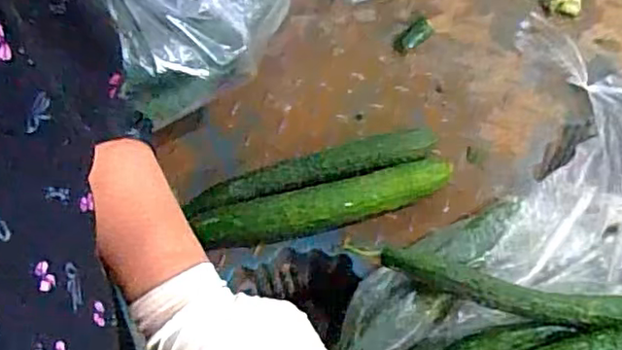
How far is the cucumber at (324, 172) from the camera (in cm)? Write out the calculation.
Opposite edges: (183, 206), (436, 142)
True size ≈ 29.0 cm
Apparent size = √((436 - 183)² + (206 - 142)²) = 261 px
Focal length ≈ 620 px
Depth = focal length × true size / apparent size = 620 × 29.0 / 261 = 68.9 cm
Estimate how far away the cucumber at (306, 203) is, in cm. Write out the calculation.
Opposite edges: (195, 234), (452, 172)
True size ≈ 28.6 cm
Apparent size = √((452 - 195)² + (234 - 172)²) = 264 px
Depth = focal length × true size / apparent size = 620 × 28.6 / 264 = 67.2 cm
